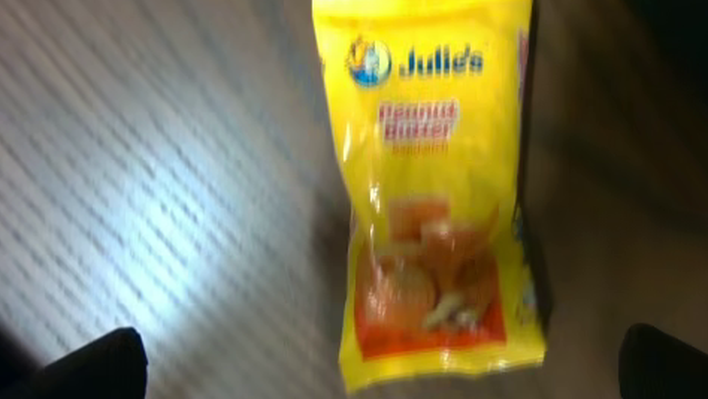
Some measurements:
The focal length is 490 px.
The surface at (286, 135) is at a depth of 6.3 in.
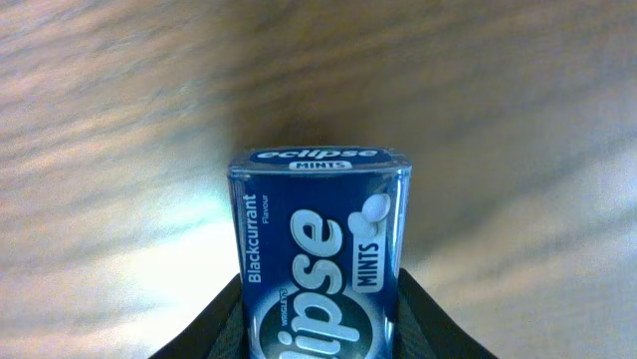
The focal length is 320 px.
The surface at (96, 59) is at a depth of 3.5 in.
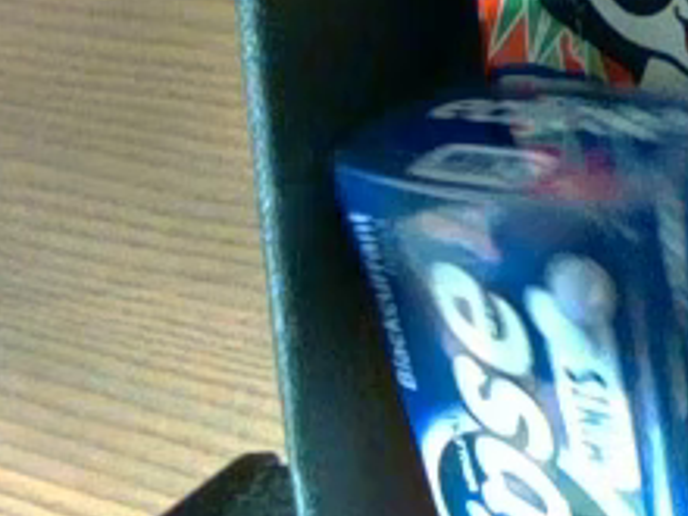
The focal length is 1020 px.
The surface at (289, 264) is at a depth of 4.0 in.
